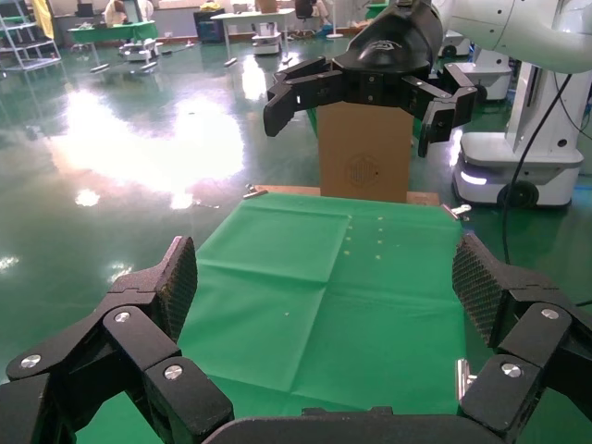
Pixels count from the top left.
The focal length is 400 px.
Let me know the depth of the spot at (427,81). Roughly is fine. 0.30 m, roughly.
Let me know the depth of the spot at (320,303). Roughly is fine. 0.76 m, roughly.
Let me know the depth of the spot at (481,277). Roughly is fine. 0.13 m, roughly.
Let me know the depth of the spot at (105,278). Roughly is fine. 1.83 m, roughly.
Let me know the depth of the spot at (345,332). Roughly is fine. 0.71 m, roughly.
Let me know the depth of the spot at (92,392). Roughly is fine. 0.10 m, roughly.
